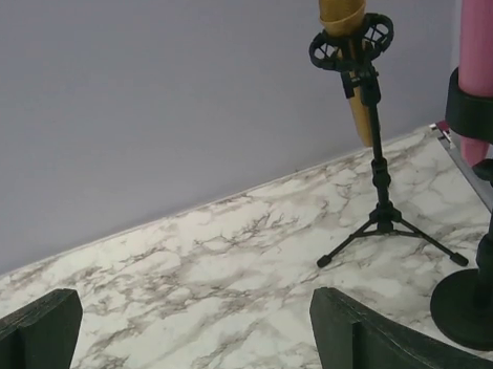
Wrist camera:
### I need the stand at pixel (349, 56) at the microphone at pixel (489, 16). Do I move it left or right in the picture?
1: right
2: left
1

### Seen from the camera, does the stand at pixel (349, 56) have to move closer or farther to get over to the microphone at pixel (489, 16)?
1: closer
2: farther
1

